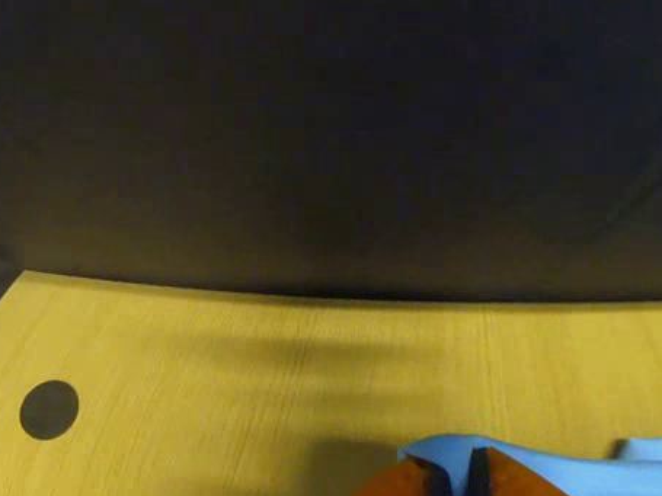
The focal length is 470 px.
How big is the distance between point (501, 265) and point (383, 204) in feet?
0.27

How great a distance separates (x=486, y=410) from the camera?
0.24m

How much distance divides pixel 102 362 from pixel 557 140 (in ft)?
1.07

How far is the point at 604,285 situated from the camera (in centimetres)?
24.8

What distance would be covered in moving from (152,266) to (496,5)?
269 millimetres

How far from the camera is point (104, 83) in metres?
0.15

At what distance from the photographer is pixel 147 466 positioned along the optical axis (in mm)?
235

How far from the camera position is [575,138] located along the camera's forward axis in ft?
0.49

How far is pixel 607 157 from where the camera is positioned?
0.500 feet

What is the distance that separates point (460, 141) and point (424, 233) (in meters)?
0.07

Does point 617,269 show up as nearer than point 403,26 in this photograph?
No

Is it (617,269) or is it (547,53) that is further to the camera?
(617,269)

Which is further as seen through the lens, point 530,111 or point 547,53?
point 530,111

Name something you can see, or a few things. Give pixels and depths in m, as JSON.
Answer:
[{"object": "wooden table", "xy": [191, 437], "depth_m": 0.250}]

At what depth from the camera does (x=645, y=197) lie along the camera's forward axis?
0.17m

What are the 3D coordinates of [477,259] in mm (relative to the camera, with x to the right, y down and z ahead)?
(75, 7, 234)

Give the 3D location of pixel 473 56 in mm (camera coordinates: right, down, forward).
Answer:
(39, -66, 126)

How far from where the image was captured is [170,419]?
262 mm
